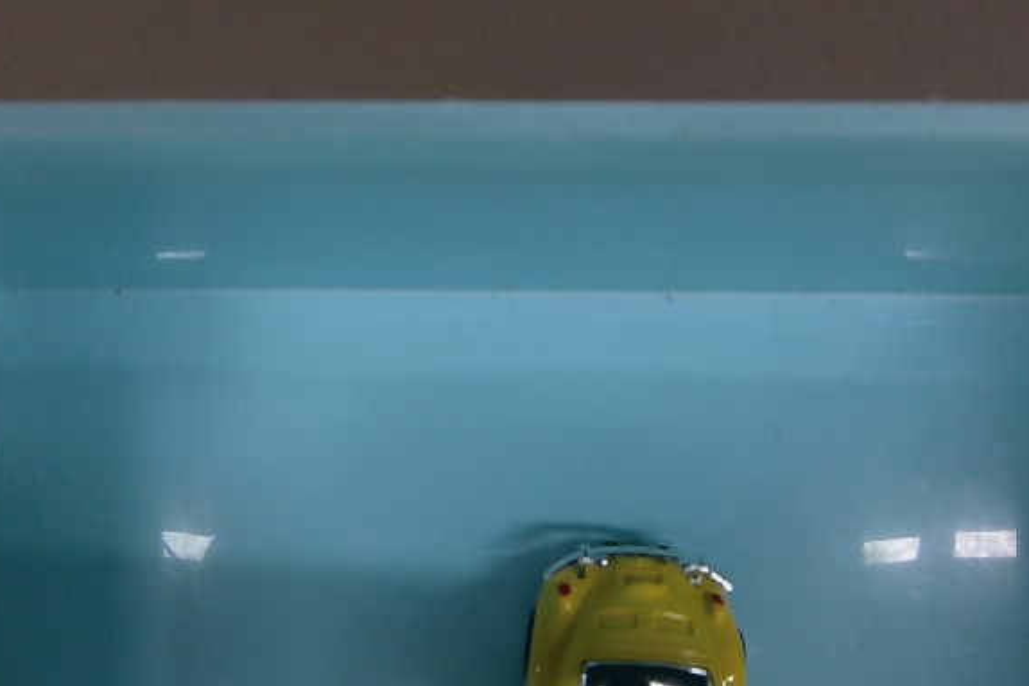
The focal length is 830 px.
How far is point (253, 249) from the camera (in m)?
0.17
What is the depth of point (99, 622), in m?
0.20
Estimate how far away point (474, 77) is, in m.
0.20
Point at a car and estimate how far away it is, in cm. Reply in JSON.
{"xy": [637, 651], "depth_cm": 16.1}
